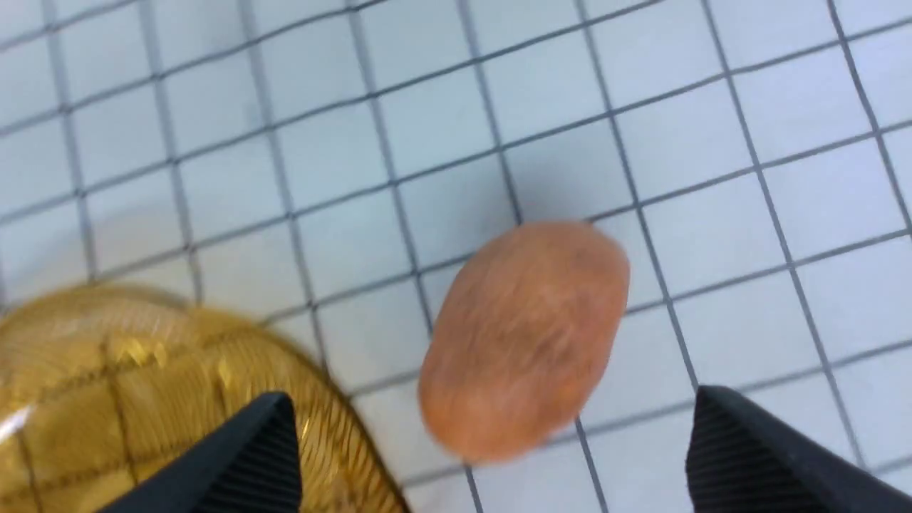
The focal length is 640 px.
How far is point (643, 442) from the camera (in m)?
0.24
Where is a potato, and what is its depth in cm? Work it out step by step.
Position in the image: (522, 339)
Edges: (438, 315), (605, 368)
Span in pixels = √((605 - 438)² + (368 - 315)²) = 175 px
True span ≈ 5.7 cm
Distance = focal length · true span / span in pixels = 640 · 5.7 / 175 = 20.8 cm
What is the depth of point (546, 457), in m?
0.25
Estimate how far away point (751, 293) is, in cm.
24.4
